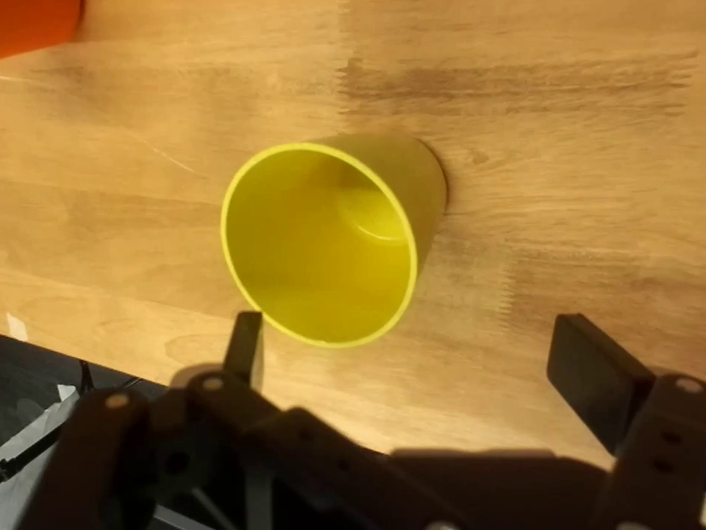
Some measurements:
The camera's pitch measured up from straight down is 33 deg.
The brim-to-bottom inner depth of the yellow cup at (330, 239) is 8.2 cm.
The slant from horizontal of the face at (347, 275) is 84 deg.
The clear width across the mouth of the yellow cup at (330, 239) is 7.4 cm.
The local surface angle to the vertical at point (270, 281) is 4 deg.
